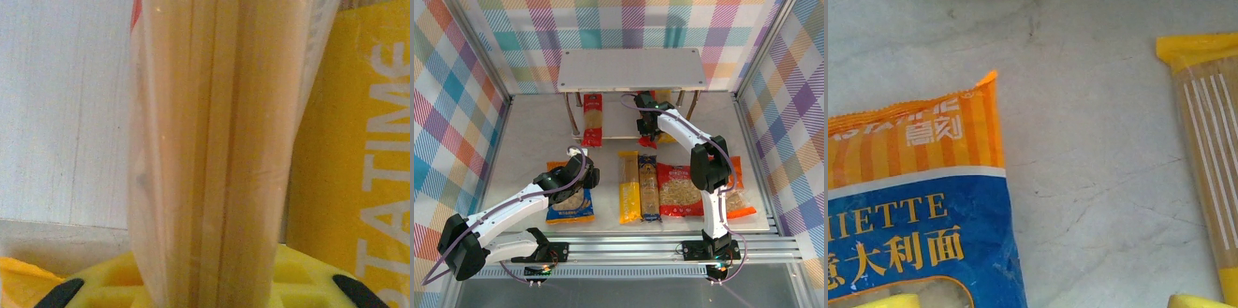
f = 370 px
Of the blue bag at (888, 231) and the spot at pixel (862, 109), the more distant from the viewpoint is the spot at pixel (862, 109).
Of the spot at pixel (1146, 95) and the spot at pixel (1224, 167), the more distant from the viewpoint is the spot at pixel (1146, 95).
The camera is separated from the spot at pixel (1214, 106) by 231 mm.
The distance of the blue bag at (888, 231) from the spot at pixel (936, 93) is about 112 mm.
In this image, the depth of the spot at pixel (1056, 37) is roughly 264 mm.
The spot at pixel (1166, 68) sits 263 mm from the camera.
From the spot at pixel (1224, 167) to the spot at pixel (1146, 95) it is 71 mm.
